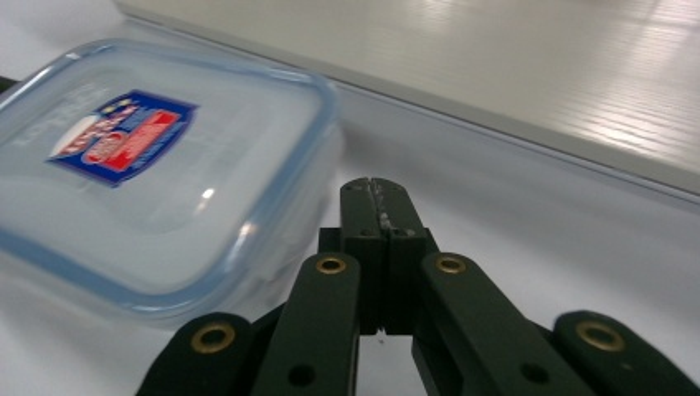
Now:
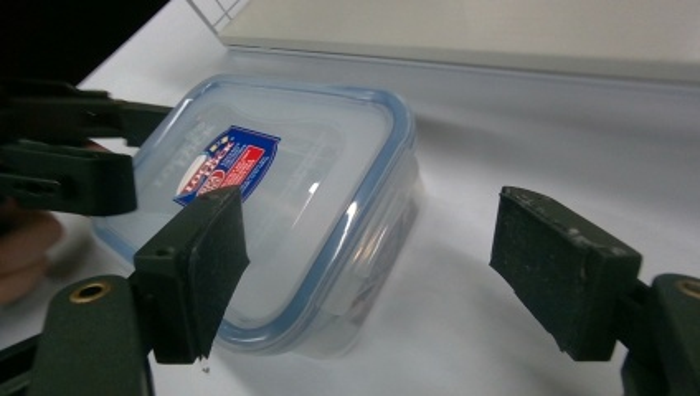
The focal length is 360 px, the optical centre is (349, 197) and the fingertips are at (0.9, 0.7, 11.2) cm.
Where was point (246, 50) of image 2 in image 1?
[147, 24]
